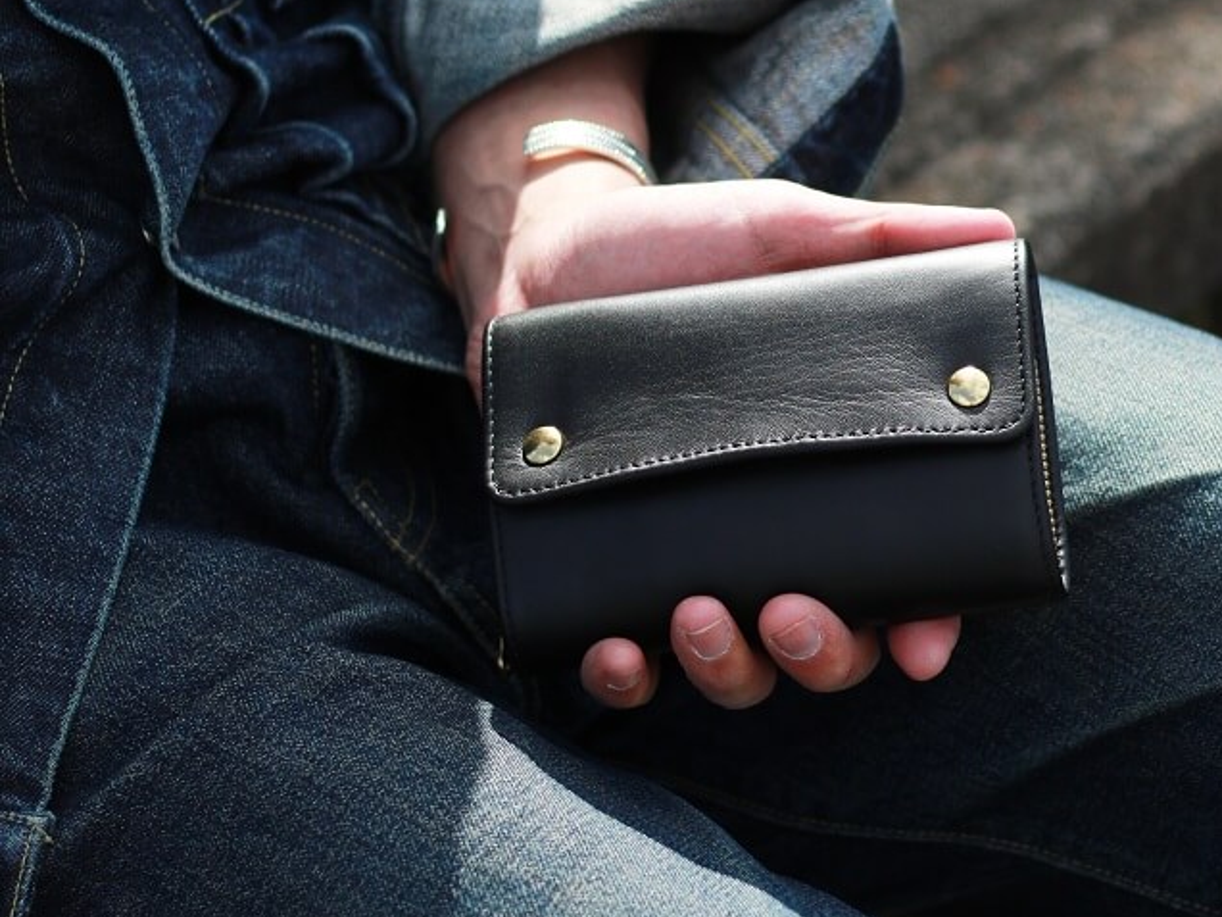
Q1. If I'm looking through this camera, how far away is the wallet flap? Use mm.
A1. 965

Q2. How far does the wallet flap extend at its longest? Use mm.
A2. 143

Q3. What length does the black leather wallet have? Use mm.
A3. 146

